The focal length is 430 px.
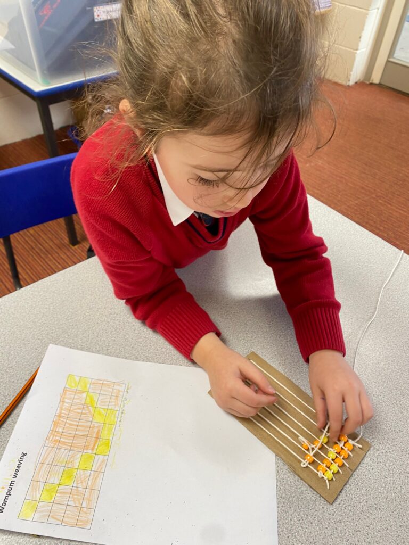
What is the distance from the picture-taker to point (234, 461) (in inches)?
19.5

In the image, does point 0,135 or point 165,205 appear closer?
point 165,205

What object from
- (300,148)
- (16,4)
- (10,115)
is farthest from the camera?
(10,115)

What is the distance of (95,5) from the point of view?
1.31 metres

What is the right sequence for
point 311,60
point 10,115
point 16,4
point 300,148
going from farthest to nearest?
point 10,115 → point 16,4 → point 300,148 → point 311,60

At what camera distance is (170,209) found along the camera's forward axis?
2.02 feet

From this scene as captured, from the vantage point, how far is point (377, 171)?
1.70 meters

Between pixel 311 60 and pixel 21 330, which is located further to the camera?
pixel 21 330

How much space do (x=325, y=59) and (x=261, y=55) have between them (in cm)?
13

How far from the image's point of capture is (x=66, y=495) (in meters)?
0.46

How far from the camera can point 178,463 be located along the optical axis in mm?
489

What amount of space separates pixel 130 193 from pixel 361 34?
85.6 inches

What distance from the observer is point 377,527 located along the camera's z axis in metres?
0.45

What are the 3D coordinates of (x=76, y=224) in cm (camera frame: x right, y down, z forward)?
(-53, -20, 180)

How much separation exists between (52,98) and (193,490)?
132 cm

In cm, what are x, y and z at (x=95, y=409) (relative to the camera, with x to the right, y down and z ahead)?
(-14, 17, 54)

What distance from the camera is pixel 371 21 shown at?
2.21m

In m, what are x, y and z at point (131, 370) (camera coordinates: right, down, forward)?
(-0.10, 0.13, 0.58)

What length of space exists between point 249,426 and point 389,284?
13.9 inches

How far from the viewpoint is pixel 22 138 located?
2.22m

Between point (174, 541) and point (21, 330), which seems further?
point (21, 330)

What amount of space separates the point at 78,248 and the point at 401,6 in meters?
1.97

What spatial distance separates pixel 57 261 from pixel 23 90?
0.60 meters
